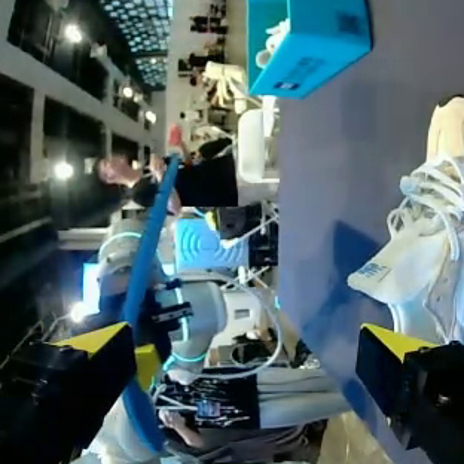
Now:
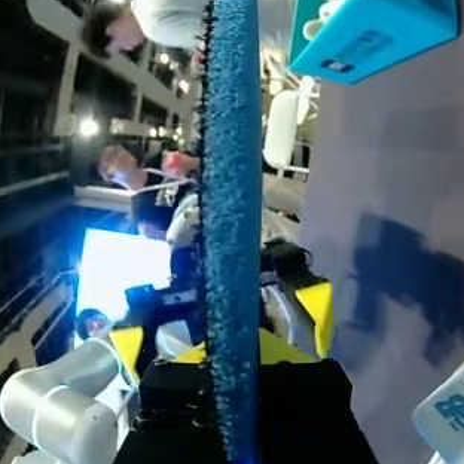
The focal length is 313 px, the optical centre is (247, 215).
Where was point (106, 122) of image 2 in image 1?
[80, 163]
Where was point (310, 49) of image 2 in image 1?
[263, 75]
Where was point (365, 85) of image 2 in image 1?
[311, 98]
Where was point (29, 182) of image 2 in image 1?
[13, 232]
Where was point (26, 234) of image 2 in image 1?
[17, 284]
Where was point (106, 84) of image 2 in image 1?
[75, 124]
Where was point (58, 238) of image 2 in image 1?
[49, 284]
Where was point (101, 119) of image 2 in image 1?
[75, 161]
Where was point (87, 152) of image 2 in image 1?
[65, 196]
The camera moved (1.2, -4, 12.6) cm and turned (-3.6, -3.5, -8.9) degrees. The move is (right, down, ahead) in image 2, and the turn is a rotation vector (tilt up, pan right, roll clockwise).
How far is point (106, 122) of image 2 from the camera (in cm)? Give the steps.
Match in image 1: (80, 163)
Lens distortion: too large to triangulate
Depth by eye ≈ 639.9 cm
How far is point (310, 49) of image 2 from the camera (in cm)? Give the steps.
Match in image 1: (263, 75)
Lens distortion: too large to triangulate
Depth by eye ≈ 45.6 cm
